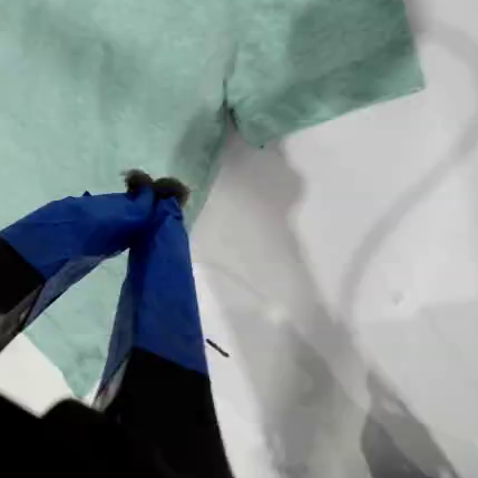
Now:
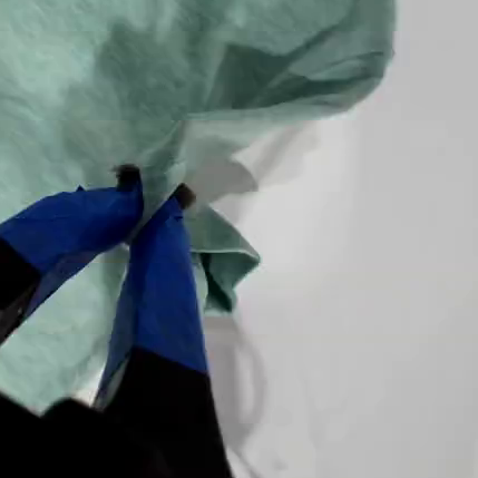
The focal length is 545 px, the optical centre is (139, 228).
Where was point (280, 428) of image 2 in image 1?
[403, 298]
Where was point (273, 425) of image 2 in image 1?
[395, 296]
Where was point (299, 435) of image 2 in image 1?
[425, 300]
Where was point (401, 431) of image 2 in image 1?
out of view
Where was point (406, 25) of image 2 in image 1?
out of view
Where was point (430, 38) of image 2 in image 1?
out of view
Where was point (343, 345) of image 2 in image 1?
[444, 184]
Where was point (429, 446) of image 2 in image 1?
out of view
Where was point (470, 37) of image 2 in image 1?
out of view
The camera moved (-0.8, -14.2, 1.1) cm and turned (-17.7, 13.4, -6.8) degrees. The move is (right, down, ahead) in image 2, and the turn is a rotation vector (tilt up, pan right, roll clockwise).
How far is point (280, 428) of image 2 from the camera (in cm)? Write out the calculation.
Match in image 1: (403, 298)
Lens distortion: small
Corrected for the turn = (403, 298) rotated by (17.7, -13.4, 6.8) degrees = (259, 150)
Shift in y = 150 - 428 = -278 px
Pixels from centre = 150 - 228 = -78 px
Depth = (focal length * move down - pixels from centre * move ahead) / shift = (545 * (-14.2) - (-78) * 1.1) / (-278) = (-7739 - (-85.8)) / (-278) = -7653.2 / (-278) = 27.5 cm
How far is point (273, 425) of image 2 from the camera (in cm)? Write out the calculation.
Match in image 1: (395, 296)
Lens distortion: small
Corrected for the turn = (395, 296) rotated by (17.7, -13.4, 6.8) degrees = (253, 148)
Shift in y = 148 - 425 = -277 px
Pixels from centre = 148 - 228 = -80 px
Depth = (focal length * move down - pixels from centre * move ahead) / shift = (545 * (-14.2) - (-80) * 1.1) / (-277) = (-7739 - (-88)) / (-277) = -7651 / (-277) = 27.6 cm
